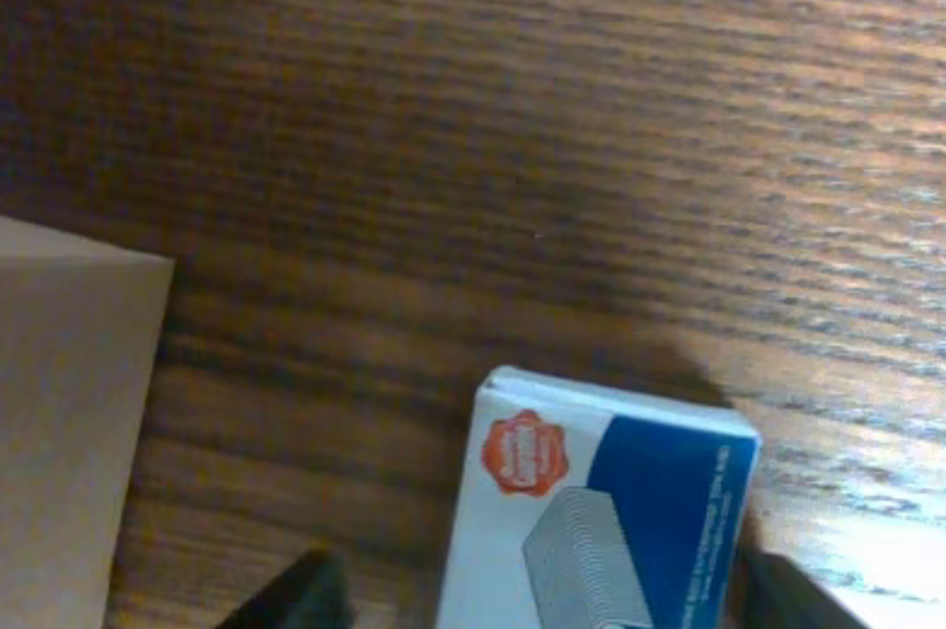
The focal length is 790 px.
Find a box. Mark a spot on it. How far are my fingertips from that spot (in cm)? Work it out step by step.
Where the fingertips would meet: at (545, 588), depth ≈ 9.5 cm
Box: at (606, 470), depth ≈ 8.3 cm
Ahead = object depth - fingertip depth = 8.3 - 9.5 = -1.2 cm
Right of the fingertips ≈ 0.6 cm
Down from the fingertips ≈ -1.7 cm
Total distance = √(ahead² + right² + down²) = √((-1.2)² + 0.6² + (-1.7)²) = 2.2 cm
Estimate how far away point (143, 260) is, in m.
0.096
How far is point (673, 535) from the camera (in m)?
0.083
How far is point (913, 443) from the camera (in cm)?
9.6
